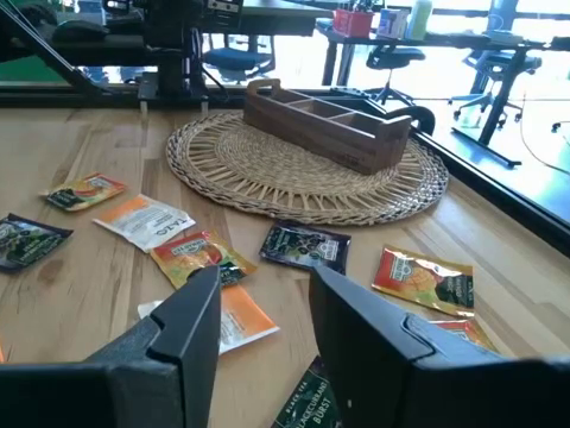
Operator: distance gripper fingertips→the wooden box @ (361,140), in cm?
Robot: 41.0 centimeters.
